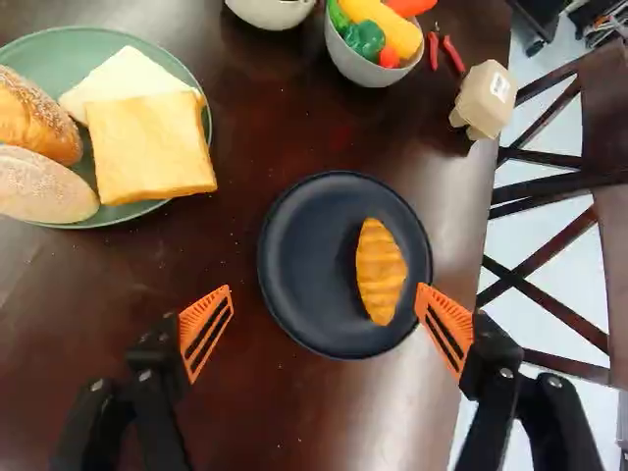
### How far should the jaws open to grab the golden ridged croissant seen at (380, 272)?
~6.6 centimetres

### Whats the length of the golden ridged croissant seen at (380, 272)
~13.6 centimetres

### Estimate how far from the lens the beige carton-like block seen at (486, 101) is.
~39.8 centimetres

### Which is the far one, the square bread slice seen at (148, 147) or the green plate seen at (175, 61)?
the green plate

